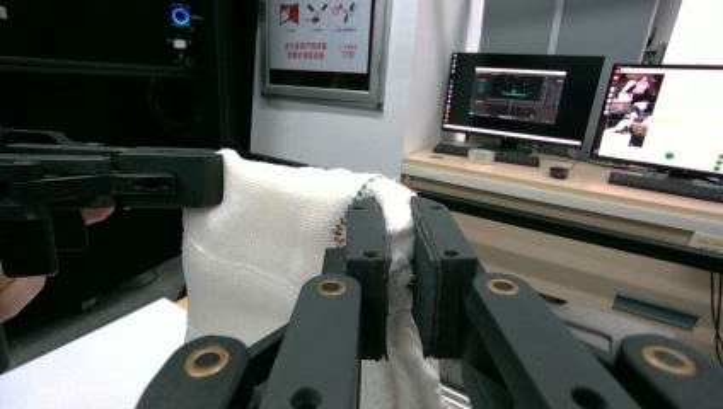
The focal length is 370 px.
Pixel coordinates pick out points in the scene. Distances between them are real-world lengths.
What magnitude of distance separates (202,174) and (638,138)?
1.662 metres

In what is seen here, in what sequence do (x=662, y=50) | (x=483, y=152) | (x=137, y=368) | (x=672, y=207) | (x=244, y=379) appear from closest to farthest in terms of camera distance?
(x=244, y=379)
(x=137, y=368)
(x=672, y=207)
(x=483, y=152)
(x=662, y=50)

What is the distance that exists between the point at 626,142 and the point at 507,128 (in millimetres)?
449

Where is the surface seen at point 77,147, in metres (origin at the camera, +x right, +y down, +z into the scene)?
(-0.131, -0.026, 0.170)

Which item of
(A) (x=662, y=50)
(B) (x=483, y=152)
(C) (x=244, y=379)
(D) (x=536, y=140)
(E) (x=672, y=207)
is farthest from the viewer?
(A) (x=662, y=50)

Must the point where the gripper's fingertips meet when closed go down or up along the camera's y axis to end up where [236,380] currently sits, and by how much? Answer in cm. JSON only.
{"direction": "down", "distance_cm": 1.7}

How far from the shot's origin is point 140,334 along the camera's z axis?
0.610 metres

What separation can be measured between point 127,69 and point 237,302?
1.415 metres

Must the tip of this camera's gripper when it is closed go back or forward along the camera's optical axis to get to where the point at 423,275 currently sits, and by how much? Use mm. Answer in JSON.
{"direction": "back", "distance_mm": 27}

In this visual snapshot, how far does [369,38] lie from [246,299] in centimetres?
142.4

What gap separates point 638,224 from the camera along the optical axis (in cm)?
113.8

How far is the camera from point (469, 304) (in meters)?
0.071

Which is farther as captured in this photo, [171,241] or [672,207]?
[171,241]

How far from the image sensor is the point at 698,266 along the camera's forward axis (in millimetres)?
833

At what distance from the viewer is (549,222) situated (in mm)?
970

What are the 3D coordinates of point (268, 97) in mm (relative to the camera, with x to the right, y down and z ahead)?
(-434, -500, 1743)

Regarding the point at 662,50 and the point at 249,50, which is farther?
the point at 662,50

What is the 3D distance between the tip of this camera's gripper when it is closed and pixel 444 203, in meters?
1.024

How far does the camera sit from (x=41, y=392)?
49.3 centimetres

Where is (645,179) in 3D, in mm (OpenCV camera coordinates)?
(990, -85, 1279)

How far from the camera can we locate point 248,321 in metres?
0.164

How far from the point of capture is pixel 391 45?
138.6cm

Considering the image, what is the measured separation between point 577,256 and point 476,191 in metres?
0.406

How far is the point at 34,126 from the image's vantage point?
114.3cm

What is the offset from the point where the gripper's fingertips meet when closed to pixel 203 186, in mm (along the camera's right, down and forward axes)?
(-76, -14, 47)

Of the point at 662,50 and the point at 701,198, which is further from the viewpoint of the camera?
the point at 662,50

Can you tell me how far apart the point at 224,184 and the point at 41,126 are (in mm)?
1390
